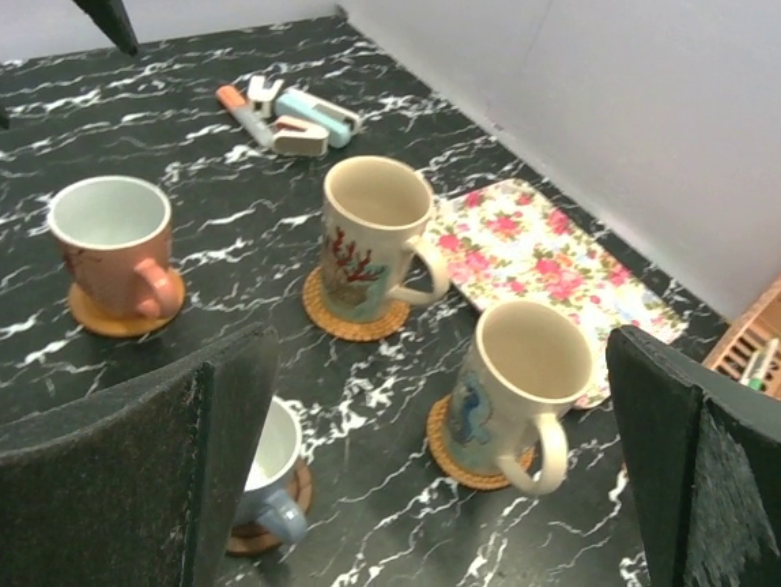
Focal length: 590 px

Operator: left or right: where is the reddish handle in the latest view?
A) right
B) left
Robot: B) left
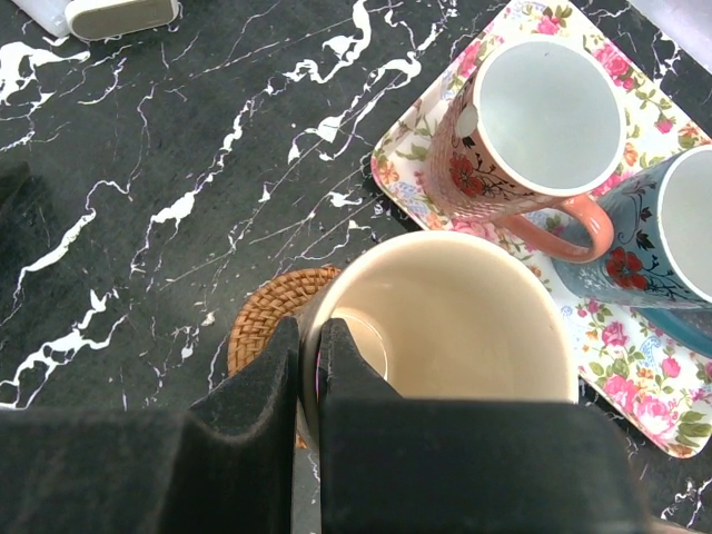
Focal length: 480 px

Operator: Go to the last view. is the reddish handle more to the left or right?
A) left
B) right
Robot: B) right
